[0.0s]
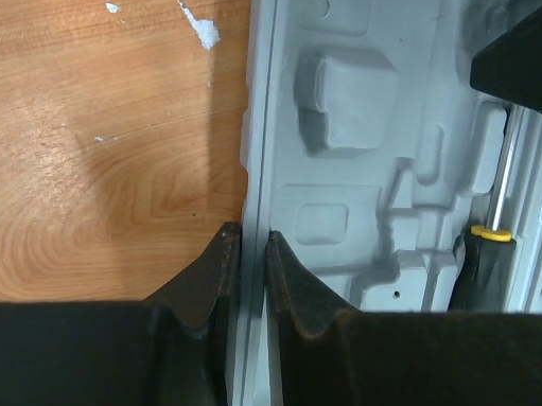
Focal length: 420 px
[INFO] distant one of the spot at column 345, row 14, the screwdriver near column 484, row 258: the screwdriver near column 484, row 258
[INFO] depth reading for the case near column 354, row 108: 132 mm
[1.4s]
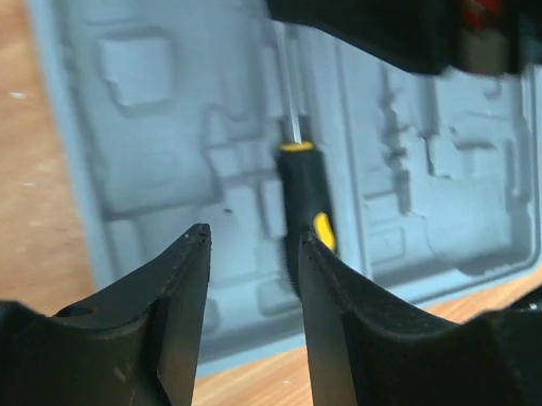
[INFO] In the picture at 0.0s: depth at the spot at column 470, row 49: 153 mm
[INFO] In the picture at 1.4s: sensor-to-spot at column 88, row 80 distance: 180 mm
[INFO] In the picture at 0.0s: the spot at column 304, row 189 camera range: 149 mm
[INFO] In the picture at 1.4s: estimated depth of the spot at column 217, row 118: 198 mm
